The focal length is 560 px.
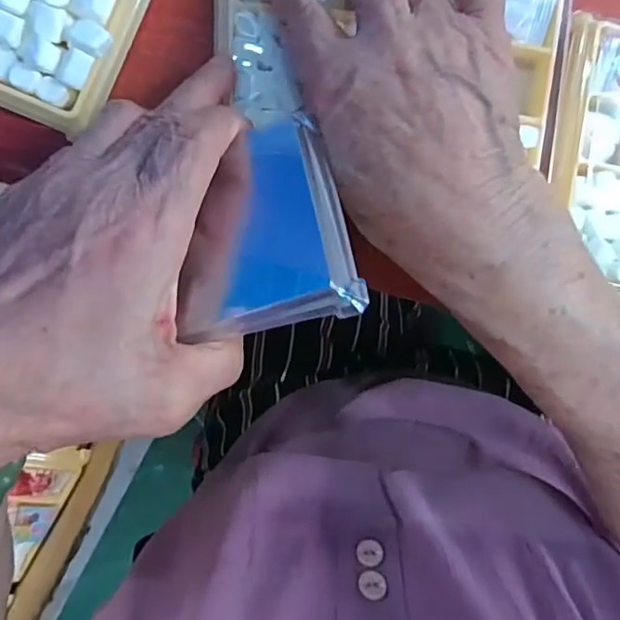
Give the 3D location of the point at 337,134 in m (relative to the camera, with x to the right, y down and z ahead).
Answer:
(0.010, -0.064, 0.195)

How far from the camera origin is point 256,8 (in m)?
0.226

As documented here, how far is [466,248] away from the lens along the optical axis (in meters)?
0.192

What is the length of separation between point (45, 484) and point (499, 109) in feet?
1.337

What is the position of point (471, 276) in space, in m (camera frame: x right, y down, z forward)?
(0.056, -0.013, 0.196)

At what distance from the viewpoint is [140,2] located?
8.78 inches

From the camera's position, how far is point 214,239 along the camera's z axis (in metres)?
0.203

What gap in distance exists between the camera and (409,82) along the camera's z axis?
18.2 cm

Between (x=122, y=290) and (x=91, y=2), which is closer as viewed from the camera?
(x=122, y=290)

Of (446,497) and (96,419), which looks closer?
(96,419)

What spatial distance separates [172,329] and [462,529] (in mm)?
169

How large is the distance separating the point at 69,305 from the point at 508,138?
15.3 cm

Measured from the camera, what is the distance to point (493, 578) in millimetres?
247

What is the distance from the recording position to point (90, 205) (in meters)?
0.168

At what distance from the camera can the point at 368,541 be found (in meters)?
0.290

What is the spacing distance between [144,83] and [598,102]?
0.217 m

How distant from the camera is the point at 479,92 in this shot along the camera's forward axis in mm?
186

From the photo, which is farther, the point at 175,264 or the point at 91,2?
the point at 91,2

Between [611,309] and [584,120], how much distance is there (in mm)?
109

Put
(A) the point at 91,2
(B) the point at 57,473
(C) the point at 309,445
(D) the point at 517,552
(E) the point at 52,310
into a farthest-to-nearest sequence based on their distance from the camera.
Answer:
(B) the point at 57,473, (C) the point at 309,445, (D) the point at 517,552, (A) the point at 91,2, (E) the point at 52,310

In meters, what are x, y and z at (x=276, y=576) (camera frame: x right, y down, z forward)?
(-0.016, 0.116, 0.271)

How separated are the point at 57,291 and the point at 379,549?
20.2 centimetres

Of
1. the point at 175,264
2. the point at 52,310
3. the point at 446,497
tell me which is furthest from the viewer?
the point at 446,497
